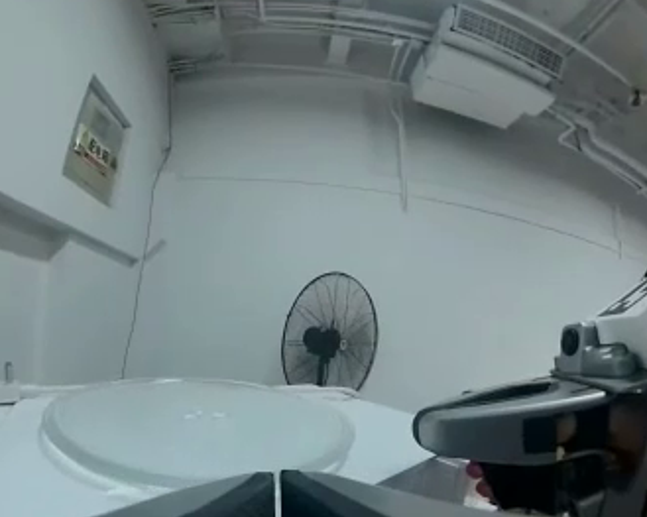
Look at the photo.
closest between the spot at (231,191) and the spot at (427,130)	spot at (231,191)
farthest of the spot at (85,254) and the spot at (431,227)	spot at (431,227)
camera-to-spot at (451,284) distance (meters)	2.13
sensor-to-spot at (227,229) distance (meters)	1.93
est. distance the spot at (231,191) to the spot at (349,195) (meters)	0.81
